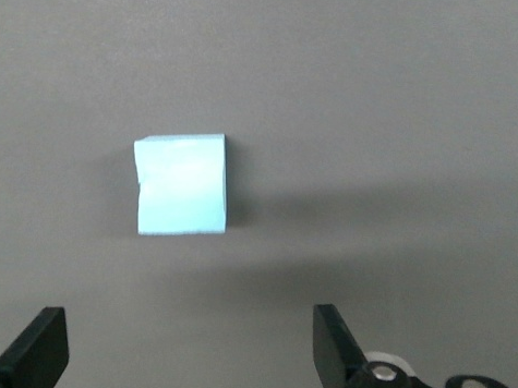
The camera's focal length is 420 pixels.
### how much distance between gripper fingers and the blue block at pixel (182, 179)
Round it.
roughly 13 cm

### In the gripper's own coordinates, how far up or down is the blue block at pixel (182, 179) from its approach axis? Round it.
up 5 cm

